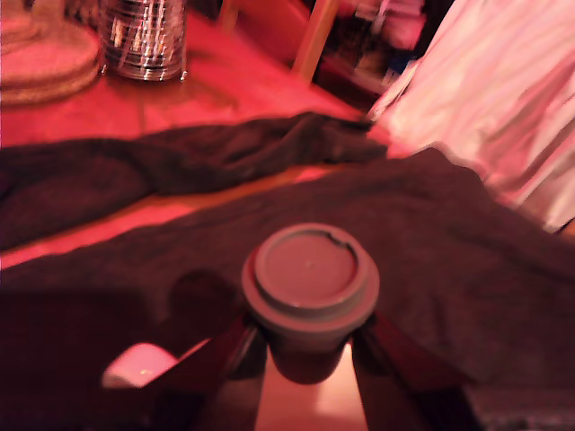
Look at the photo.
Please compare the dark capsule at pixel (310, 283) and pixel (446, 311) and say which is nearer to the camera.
dark capsule at pixel (310, 283)
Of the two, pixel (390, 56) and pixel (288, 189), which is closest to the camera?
pixel (288, 189)
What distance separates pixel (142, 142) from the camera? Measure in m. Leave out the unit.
0.293
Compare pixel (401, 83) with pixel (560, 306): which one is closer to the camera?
pixel (560, 306)
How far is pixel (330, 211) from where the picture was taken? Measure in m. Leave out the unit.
0.321
